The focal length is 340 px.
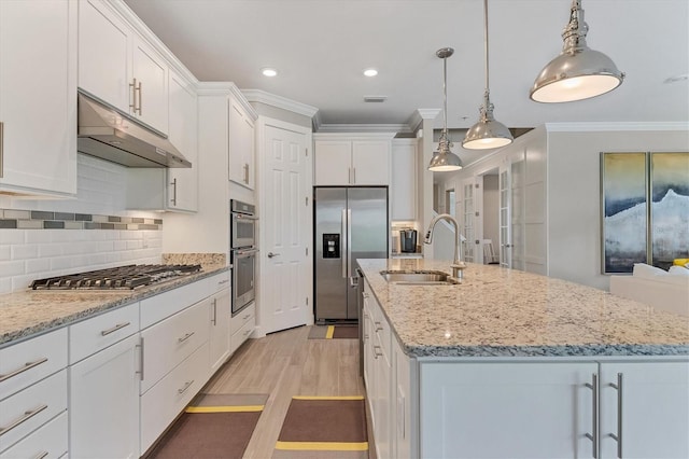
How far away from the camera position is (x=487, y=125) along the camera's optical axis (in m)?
2.19

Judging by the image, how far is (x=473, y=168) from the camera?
7887 mm

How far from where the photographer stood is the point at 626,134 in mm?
5254

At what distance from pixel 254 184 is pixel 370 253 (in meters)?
1.69

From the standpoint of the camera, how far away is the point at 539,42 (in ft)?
9.45

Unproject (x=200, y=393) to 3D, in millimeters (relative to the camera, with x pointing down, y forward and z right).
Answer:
(1185, 2480, -1037)

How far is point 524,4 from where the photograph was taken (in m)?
2.37

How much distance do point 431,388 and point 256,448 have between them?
1.49 metres

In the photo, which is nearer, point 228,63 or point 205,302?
point 205,302

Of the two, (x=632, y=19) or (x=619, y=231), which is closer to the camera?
(x=632, y=19)

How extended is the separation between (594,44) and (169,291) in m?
3.84

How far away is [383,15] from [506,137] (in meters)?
1.27

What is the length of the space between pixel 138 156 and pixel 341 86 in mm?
2278

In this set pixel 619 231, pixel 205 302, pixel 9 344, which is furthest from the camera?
pixel 619 231

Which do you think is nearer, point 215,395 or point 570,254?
point 215,395

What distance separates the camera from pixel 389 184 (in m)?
4.55

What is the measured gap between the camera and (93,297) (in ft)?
4.99

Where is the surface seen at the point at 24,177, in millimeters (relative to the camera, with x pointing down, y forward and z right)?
(-212, 1397, -1302)

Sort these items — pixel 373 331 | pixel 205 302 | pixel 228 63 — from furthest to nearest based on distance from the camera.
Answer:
pixel 228 63
pixel 205 302
pixel 373 331

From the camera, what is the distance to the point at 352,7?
7.87 feet

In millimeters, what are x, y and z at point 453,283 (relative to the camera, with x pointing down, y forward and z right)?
(314, 1988, 632)

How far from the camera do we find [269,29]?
2.69m

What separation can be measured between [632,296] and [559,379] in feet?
9.73
